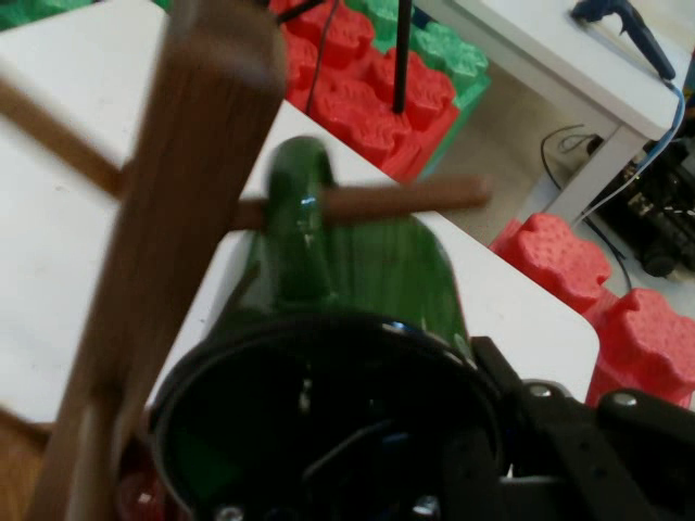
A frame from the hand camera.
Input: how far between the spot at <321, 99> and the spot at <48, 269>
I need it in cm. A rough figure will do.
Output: 44 cm.
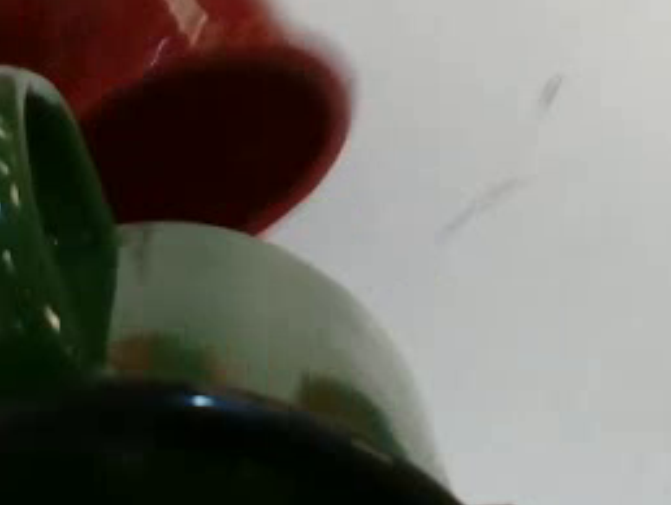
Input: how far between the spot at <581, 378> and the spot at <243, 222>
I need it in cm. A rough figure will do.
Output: 11 cm.
